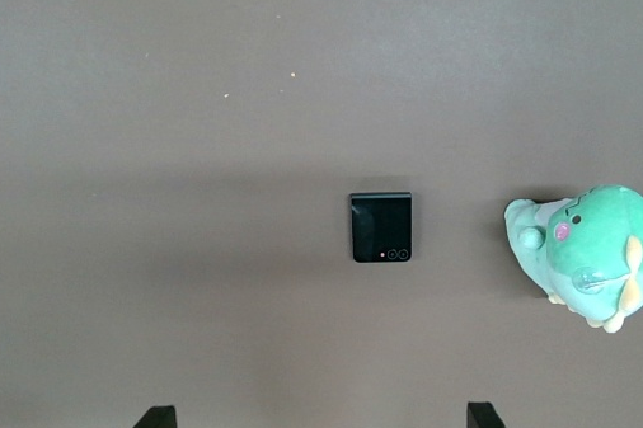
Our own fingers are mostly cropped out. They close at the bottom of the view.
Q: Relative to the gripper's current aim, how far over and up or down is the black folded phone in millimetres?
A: right by 45; up by 20
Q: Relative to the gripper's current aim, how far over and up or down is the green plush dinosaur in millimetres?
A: right by 216; up by 15
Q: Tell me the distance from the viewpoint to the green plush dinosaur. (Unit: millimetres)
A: 416
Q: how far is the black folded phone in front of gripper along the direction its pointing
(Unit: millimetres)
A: 424
